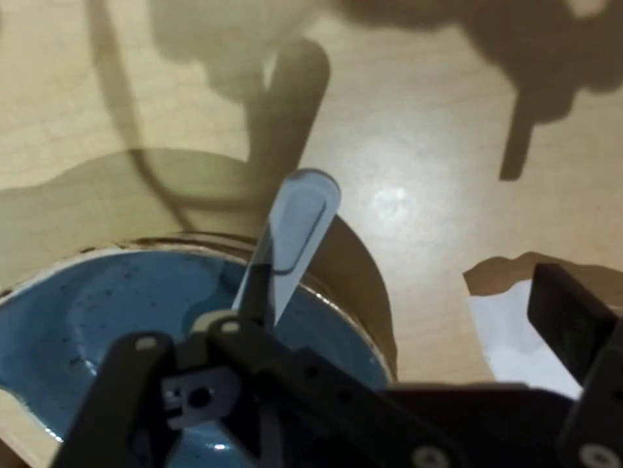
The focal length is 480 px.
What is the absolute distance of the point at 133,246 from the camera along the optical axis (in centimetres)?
17.2

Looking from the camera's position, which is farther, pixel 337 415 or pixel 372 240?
pixel 372 240

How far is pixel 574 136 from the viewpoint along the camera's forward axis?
0.172 metres

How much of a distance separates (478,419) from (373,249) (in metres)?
0.123

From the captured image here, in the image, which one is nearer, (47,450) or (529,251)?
(529,251)

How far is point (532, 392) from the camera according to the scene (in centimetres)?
9.6

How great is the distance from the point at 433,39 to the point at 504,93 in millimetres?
32

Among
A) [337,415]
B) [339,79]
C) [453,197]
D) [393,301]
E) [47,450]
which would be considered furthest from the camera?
[47,450]

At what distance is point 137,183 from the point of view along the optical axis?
7.82 inches

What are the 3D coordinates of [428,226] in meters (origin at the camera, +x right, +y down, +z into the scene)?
(0.049, -0.003, 0.199)

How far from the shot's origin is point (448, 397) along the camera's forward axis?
94 mm

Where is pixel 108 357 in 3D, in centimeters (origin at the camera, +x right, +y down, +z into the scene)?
(-4.4, 2.7, 10.3)

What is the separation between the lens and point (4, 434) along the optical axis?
318mm

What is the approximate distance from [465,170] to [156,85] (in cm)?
12.0

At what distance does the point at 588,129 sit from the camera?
0.557ft

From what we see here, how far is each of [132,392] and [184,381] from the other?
0.065ft

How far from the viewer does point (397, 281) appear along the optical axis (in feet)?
0.712

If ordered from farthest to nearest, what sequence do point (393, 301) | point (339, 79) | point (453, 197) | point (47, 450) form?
point (47, 450) → point (393, 301) → point (453, 197) → point (339, 79)

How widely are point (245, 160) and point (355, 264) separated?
0.220 ft

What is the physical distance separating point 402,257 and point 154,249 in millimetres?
104

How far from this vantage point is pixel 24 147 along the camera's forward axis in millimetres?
193

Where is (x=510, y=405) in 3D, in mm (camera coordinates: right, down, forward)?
(38, 33, 91)

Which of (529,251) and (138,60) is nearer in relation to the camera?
(138,60)
